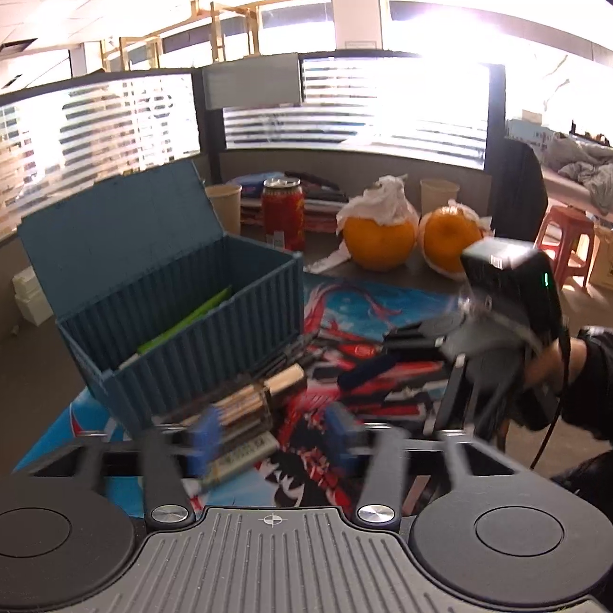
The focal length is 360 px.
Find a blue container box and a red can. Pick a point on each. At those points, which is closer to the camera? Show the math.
Blue container box: pixel (133, 252), depth: about 32.1 cm
Red can: pixel (282, 201), depth: about 49.2 cm
Depths: 32.1 < 49.2
Closer to the camera: blue container box
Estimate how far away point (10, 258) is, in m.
0.421
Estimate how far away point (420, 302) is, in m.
0.424
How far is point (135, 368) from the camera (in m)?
0.230
